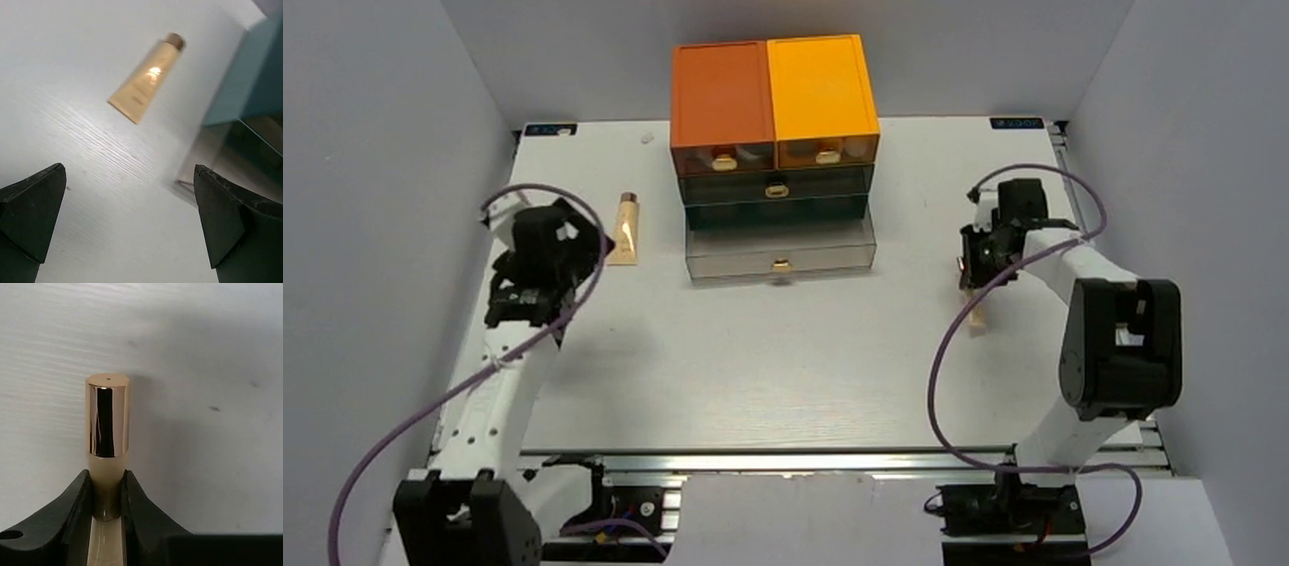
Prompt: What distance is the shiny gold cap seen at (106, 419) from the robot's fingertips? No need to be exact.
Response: Approx. 0.04 metres.

